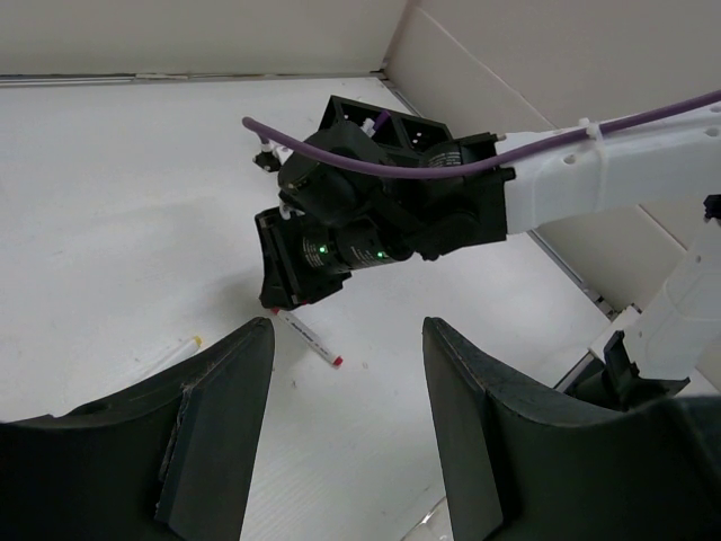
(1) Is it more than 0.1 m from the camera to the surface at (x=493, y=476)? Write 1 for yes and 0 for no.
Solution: 0
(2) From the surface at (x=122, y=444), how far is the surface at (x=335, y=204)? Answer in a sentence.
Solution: Measured in 3D, the distance from the surface at (x=122, y=444) to the surface at (x=335, y=204) is 0.277 m.
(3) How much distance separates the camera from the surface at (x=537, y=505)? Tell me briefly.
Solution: The depth of the surface at (x=537, y=505) is 0.059 m.
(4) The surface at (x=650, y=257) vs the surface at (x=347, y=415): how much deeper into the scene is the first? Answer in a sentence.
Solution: The distance from the camera to the surface at (x=650, y=257) exceeds that to the surface at (x=347, y=415) by 0.281 m.
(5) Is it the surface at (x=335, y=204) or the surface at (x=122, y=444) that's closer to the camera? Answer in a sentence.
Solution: Between the surface at (x=122, y=444) and the surface at (x=335, y=204), the nearer to the camera turns out to be the surface at (x=122, y=444).
